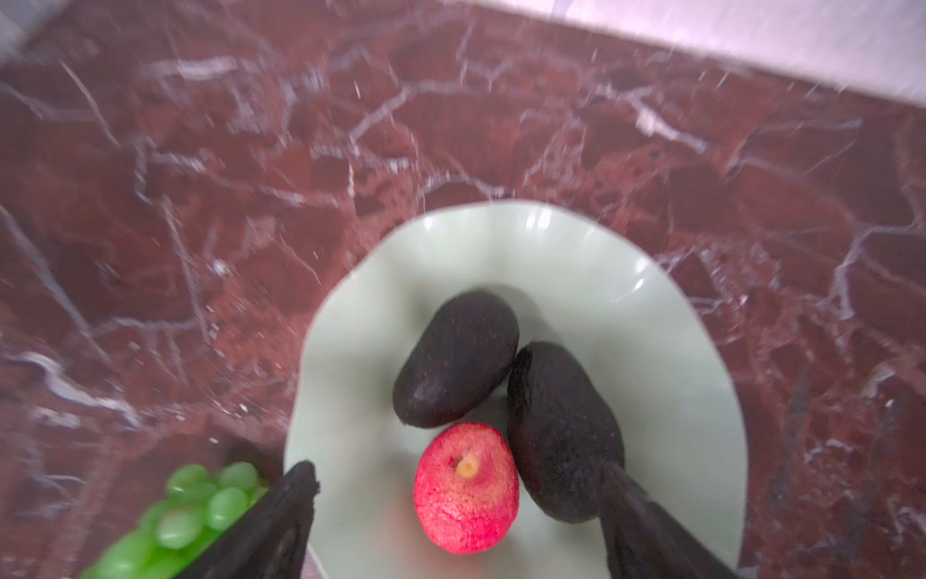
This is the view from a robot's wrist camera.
How broad is the red apple? I need it in centimeters.
5.4 cm
Which is closer: the fruit bowl, the red apple?
The red apple
